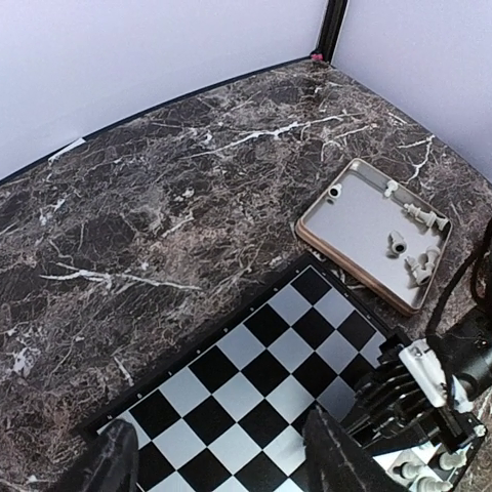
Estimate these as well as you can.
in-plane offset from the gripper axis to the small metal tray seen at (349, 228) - right: 157 mm, down: 53 mm
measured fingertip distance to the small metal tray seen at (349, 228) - 353 mm
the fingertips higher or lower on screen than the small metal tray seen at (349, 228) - lower
